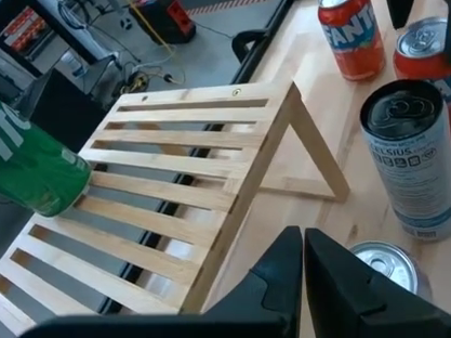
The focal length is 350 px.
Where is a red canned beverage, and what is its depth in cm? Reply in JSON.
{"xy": [345, 10], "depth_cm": 41.1}
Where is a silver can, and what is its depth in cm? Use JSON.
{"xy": [388, 259], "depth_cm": 21.9}
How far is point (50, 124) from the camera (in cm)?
209.2
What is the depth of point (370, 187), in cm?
39.5
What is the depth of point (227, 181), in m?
0.256
